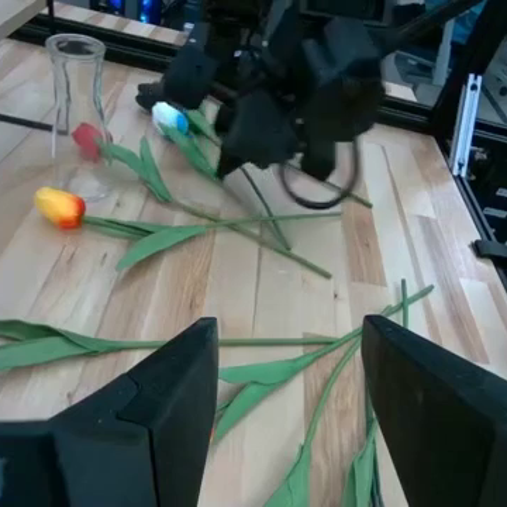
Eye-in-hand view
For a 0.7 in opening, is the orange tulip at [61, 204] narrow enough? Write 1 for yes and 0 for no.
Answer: 0
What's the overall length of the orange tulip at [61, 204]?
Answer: about 1.8 in
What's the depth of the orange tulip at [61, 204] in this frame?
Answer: about 16.1 in
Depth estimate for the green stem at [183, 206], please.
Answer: about 18.7 in
